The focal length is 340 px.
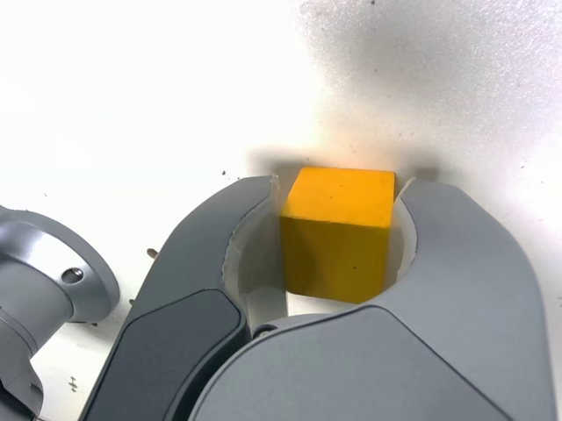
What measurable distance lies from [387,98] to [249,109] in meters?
0.06

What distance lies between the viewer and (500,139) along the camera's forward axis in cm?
12.5

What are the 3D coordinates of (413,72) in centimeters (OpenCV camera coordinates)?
(4.8, -4.9, 12.1)

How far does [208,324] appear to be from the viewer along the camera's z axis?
2.68 inches

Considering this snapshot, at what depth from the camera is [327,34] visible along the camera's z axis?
122 mm

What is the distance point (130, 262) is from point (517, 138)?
22.6 cm

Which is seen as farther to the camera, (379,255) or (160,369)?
(379,255)

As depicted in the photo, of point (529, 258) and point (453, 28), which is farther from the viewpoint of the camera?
point (529, 258)

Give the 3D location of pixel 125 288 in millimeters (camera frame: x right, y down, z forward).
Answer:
(-114, 58, 253)

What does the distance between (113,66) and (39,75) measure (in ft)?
0.15

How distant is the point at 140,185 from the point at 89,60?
0.214ft

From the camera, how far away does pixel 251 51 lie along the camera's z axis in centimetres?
13.2

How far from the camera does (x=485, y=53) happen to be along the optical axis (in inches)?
4.40

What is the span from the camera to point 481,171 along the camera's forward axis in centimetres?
13.3

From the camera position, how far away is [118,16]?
0.14m

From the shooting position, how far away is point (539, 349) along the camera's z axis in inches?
2.11

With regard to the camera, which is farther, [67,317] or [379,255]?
[67,317]

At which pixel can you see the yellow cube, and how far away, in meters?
[338, 232], 0.118 meters
